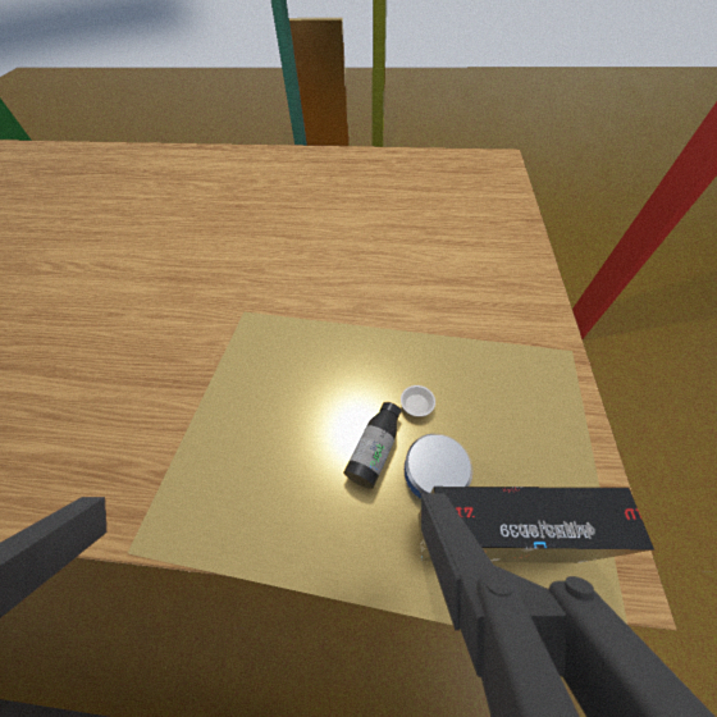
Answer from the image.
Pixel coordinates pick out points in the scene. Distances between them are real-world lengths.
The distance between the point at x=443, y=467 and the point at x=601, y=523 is 16.8 centimetres.
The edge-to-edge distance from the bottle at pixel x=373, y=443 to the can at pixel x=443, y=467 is 2.2 centimetres.
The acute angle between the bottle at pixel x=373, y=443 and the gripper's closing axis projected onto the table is 64°.
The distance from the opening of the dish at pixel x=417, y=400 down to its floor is 1.3 centimetres.
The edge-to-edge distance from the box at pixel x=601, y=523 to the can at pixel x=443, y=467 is 1.0 centimetres.
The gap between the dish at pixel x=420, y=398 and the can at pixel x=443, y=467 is 3.3 centimetres.
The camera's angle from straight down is 35°.
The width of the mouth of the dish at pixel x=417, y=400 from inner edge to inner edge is 4.6 centimetres.
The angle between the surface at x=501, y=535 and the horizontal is 0°.
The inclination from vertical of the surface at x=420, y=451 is 89°.
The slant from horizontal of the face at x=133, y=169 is 0°.
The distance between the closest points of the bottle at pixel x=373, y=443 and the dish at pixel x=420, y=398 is 0.7 centimetres.
